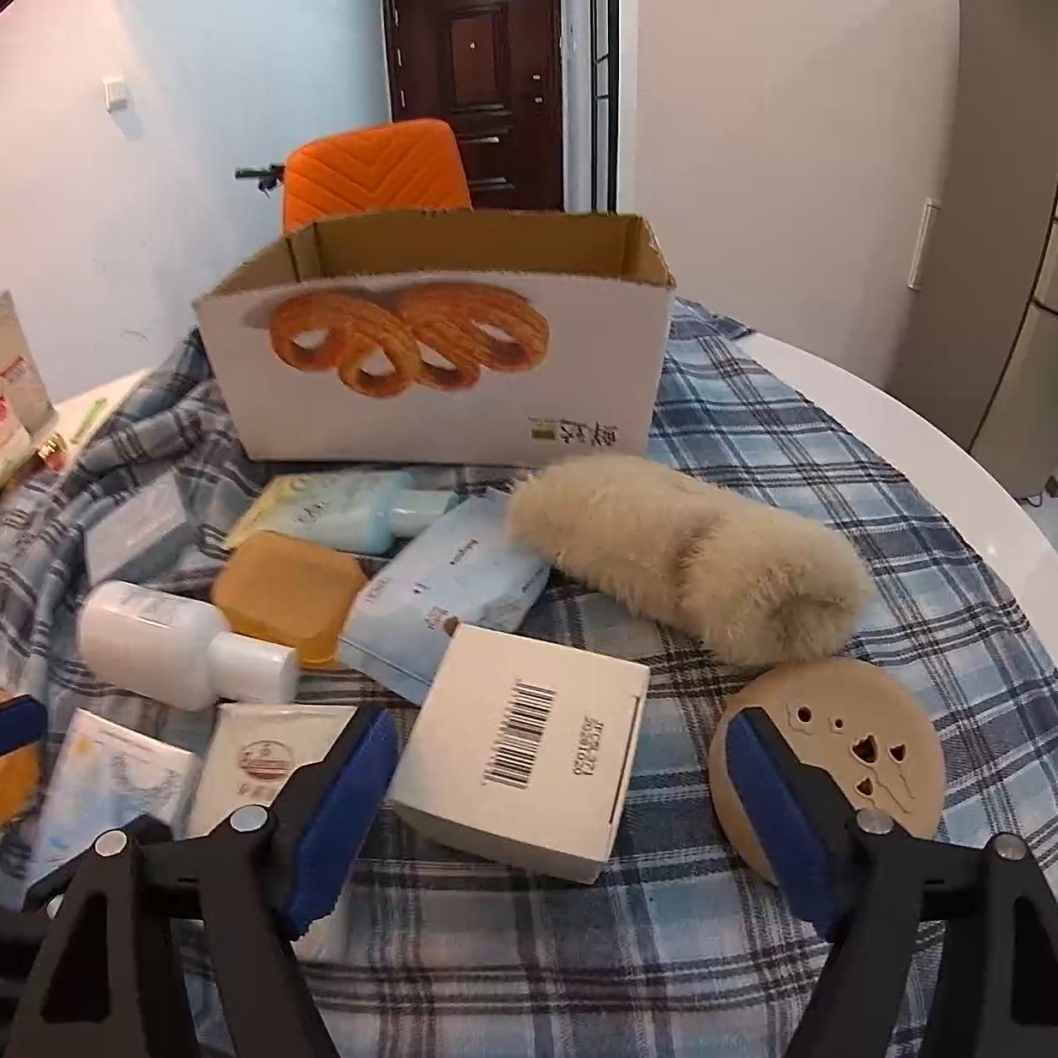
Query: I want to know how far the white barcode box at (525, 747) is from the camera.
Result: 11.2 cm.
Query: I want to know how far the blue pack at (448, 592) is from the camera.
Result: 15.9 cm.
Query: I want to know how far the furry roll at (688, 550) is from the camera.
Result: 15.3 cm.
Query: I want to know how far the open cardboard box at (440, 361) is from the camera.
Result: 19.6 cm.
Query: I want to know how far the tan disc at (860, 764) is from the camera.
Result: 13.1 cm.
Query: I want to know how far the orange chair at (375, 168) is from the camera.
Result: 75.3 cm.
